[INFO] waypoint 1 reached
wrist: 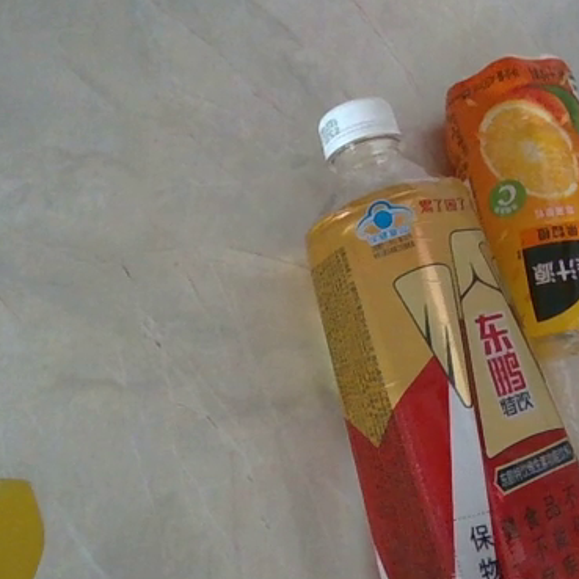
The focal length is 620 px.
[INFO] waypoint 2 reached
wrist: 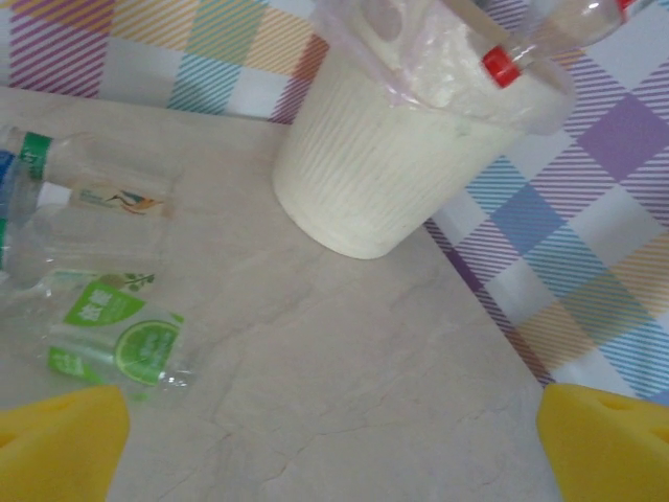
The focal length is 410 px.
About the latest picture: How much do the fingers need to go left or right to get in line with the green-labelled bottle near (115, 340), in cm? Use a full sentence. Laterally, the green-labelled bottle near (115, 340) lies away from the gripper tips by 14.4 cm to the left.
